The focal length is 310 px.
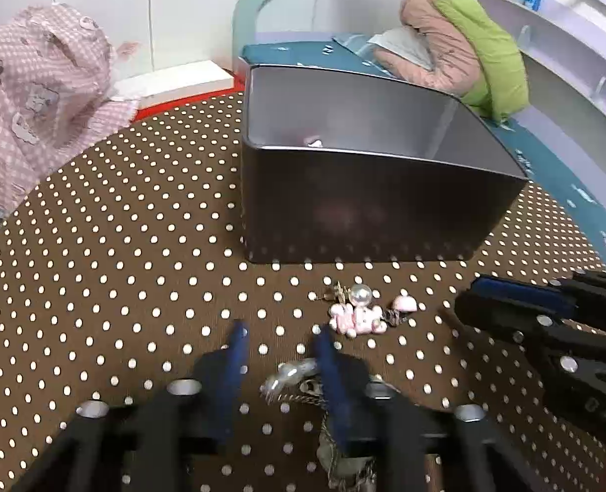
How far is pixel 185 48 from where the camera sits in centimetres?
106.0

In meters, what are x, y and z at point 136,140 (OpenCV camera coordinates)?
(-0.128, -0.084, 0.203)

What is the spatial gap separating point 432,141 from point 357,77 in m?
0.080

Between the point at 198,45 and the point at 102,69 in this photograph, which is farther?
the point at 198,45

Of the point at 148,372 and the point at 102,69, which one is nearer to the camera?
the point at 148,372

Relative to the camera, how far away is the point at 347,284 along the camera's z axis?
0.149 metres

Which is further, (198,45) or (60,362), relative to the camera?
(198,45)

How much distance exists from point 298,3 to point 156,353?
1566 mm

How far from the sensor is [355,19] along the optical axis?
1303mm

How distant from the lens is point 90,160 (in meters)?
0.184

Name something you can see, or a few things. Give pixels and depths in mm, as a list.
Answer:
- dotted tablecloth [108, 284]: 128 mm

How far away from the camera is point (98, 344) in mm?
109

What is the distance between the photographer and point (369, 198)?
12.2cm

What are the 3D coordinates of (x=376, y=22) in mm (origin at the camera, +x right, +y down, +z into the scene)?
(444, -1280, 1366)

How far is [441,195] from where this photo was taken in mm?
124

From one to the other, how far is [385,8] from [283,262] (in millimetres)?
1861

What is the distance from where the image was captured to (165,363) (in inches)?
4.37

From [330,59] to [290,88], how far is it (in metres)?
1.235
